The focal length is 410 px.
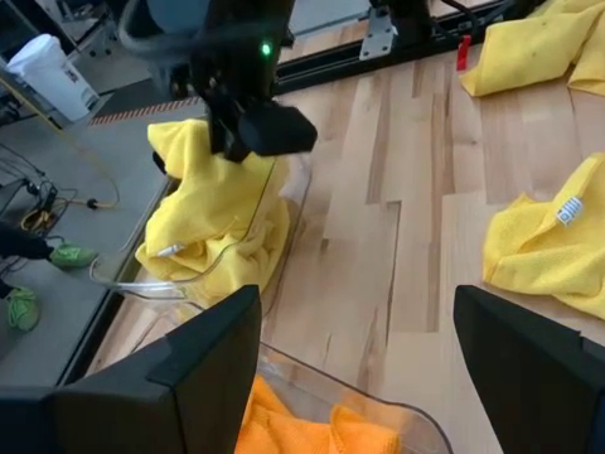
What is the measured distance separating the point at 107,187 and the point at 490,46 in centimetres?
273.7

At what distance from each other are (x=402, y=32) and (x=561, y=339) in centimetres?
61.6

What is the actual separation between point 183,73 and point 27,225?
307.9 cm

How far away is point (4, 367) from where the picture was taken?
1970 mm

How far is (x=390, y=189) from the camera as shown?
1.531 feet

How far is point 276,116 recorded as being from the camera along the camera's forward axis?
0.335 meters

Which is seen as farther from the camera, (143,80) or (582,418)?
(143,80)

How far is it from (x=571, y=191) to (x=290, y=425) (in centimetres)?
29.0

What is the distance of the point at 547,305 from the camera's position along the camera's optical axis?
31.3 cm

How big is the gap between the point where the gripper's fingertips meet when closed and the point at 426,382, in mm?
249

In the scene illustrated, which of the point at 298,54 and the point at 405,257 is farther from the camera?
the point at 298,54

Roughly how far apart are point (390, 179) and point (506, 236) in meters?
0.161

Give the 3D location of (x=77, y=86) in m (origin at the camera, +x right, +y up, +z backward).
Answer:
(-1.981, 1.240, -3.691)

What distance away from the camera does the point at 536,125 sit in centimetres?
43.2

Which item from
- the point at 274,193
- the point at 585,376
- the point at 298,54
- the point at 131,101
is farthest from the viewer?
the point at 131,101

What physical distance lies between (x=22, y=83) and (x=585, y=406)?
4.479 m

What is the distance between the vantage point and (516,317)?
0.270 ft

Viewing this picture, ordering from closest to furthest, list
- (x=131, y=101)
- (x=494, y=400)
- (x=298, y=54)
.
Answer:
(x=494, y=400) < (x=298, y=54) < (x=131, y=101)

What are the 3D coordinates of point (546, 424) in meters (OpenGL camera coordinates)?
(0.042, -0.034, -0.068)

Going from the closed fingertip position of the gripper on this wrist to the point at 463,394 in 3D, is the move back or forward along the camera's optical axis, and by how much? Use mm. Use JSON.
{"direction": "forward", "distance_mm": 194}

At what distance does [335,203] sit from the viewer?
1.608 ft

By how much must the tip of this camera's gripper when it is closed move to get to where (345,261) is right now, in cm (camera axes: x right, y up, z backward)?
(3.1, -1.6, -32.1)

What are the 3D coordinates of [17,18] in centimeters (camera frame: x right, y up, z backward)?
(-248.5, 181.9, -367.5)

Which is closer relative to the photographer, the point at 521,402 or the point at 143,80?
the point at 521,402

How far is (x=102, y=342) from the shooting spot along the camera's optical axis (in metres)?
0.515

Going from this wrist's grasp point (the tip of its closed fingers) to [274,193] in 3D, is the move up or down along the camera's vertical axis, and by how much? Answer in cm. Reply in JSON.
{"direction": "up", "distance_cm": 5.7}

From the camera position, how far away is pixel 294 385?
1.206 feet
